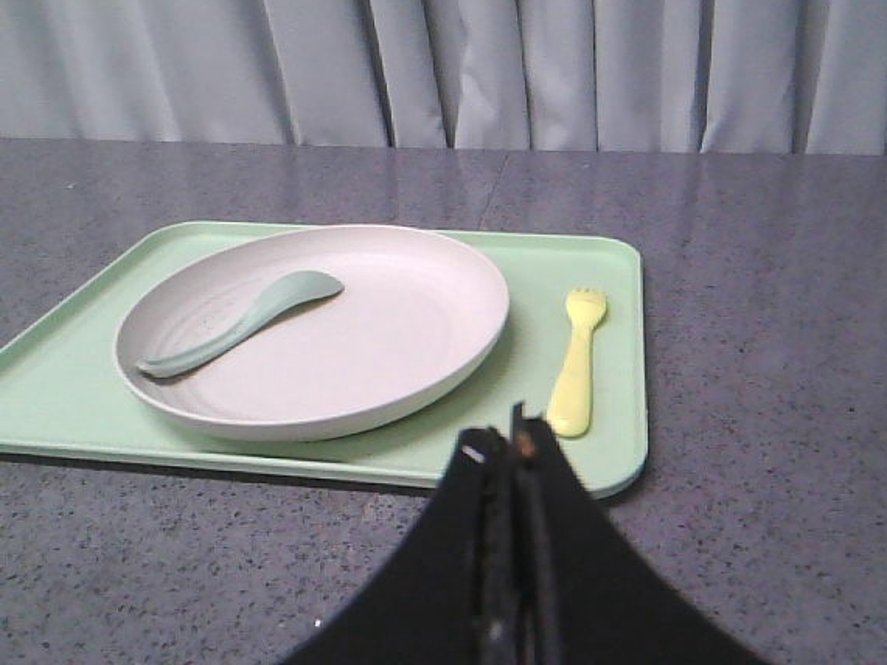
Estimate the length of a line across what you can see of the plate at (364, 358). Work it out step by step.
Real span ≈ 21.4 cm
Edge pixels: (117, 367), (509, 301)
Span in the image = sqrt((509 - 117)^2 + (367 - 301)^2) = 398 px
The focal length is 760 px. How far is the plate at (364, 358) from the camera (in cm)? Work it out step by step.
Depth = focal length * real span / span in the image = 760 * 21.4 / 398 = 40.9 cm
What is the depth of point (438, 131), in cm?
81.9
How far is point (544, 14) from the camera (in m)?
0.755
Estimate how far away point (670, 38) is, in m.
0.737
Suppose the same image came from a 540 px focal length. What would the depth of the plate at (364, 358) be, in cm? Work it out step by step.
Depth = focal length * real span / span in the image = 540 * 21.4 / 398 = 29.0 cm
